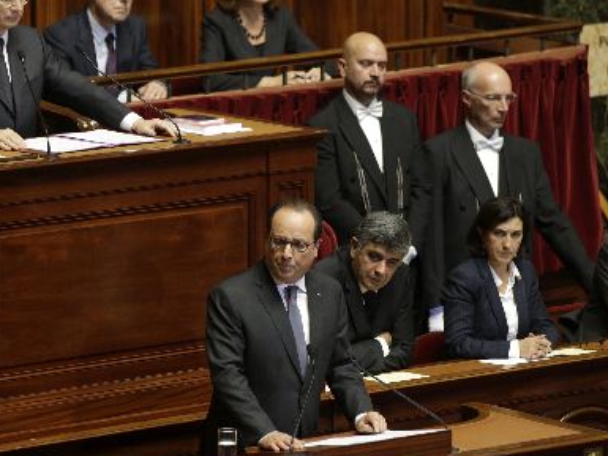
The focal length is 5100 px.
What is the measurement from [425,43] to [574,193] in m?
1.35

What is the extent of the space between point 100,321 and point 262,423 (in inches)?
56.4

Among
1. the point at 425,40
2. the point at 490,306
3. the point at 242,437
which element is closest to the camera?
the point at 242,437

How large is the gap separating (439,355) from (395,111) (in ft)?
6.61

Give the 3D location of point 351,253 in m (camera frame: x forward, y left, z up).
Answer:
(15.59, -0.14, -0.08)

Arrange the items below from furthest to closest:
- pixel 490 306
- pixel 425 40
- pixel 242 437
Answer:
pixel 425 40 > pixel 490 306 > pixel 242 437

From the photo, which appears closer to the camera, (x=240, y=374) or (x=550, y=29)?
(x=240, y=374)

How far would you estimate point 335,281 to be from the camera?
1416cm

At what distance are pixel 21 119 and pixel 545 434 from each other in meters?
2.08

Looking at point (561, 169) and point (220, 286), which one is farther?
point (561, 169)

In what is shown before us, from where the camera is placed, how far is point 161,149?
14858 mm

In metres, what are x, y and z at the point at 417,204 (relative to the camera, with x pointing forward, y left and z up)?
(17.97, -0.40, 0.08)

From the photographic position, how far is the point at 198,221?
15202 mm

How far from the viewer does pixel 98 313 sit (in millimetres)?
14818

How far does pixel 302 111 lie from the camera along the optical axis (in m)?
19.0

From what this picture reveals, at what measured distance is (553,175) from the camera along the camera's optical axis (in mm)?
20817

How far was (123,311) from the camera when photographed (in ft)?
49.0

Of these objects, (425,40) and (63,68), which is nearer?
(63,68)

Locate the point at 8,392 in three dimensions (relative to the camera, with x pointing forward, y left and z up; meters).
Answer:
(14.54, 0.84, -0.47)

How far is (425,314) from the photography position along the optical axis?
18032mm

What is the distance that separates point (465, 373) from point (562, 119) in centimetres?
512

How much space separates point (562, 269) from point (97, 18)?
96.7 inches

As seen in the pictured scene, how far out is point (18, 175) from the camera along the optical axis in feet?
47.0
